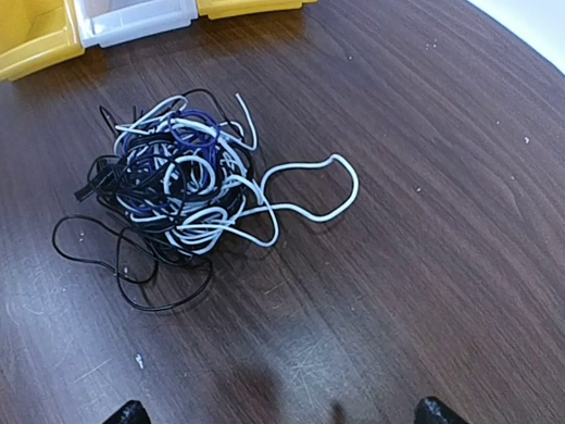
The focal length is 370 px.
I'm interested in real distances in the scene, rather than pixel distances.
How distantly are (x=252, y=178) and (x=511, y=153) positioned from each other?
221 millimetres

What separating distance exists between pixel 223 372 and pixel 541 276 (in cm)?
23.4

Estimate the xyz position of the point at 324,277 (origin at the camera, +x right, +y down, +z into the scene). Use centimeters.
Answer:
(2.6, 4.1, 22.7)

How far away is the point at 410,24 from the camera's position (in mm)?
355

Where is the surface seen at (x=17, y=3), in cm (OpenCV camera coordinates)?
(-34.0, -27.5, 34.0)

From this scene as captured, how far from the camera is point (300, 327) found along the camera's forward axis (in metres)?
0.213

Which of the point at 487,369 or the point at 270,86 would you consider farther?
the point at 270,86

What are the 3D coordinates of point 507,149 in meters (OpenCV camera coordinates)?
(0.196, -0.056, 0.277)

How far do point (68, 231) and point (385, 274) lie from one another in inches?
8.90

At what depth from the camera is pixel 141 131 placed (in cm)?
20.6

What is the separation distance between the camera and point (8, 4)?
317mm

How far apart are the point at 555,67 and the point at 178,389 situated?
50.7 cm

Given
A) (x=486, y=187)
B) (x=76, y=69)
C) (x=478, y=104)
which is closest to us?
(x=486, y=187)

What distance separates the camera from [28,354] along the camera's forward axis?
0.199 meters

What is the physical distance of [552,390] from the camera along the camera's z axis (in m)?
0.186

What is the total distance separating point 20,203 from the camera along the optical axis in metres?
0.253

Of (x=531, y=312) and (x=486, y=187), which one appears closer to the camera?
(x=531, y=312)

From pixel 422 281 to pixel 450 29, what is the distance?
301 millimetres

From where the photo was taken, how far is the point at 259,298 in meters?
0.221

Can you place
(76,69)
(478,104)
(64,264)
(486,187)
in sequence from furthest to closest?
1. (76,69)
2. (478,104)
3. (486,187)
4. (64,264)

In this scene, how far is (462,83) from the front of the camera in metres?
0.313

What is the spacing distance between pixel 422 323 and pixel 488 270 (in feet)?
0.214

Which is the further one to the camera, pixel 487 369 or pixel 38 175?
pixel 38 175
